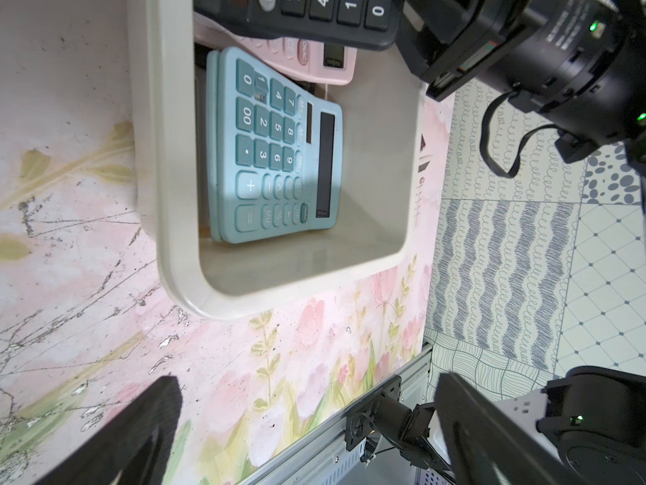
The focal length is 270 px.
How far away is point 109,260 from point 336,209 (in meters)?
0.207

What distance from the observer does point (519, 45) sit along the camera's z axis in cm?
16.0

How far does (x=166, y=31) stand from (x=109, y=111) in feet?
0.476

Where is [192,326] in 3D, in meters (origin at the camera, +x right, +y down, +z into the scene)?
(-0.128, 0.076, 0.261)

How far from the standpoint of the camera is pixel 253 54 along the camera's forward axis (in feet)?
0.635

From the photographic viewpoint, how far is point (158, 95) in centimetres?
9.2

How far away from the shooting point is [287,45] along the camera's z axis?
20.8 centimetres

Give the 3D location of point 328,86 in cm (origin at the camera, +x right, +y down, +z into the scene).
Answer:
(0.4, -15.5, 28.6)

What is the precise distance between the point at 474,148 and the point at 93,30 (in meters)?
0.803

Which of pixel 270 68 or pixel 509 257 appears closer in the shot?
pixel 270 68

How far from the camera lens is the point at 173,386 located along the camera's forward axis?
0.299ft

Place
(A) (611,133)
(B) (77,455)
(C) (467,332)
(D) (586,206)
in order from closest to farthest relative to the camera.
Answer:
(B) (77,455), (A) (611,133), (D) (586,206), (C) (467,332)

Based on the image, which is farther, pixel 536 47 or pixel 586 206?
pixel 586 206

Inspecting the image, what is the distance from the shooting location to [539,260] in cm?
65.4

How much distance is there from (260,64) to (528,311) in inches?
29.89

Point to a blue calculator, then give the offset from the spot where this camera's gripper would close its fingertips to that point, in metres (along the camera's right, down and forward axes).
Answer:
(274, 146), offset (-0.033, -0.118, 0.110)

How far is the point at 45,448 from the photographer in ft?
0.621

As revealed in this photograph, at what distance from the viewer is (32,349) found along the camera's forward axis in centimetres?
17.6
